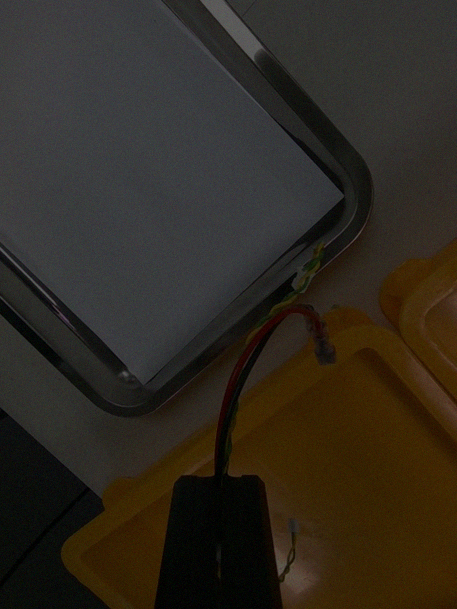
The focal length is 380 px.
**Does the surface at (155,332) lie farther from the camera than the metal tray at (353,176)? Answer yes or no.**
yes

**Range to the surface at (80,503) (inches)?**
21.2 inches

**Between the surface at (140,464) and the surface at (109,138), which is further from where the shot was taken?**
the surface at (140,464)

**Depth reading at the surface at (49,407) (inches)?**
13.1 inches

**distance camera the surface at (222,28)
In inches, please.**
8.7 inches

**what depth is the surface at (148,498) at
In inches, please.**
10.5 inches

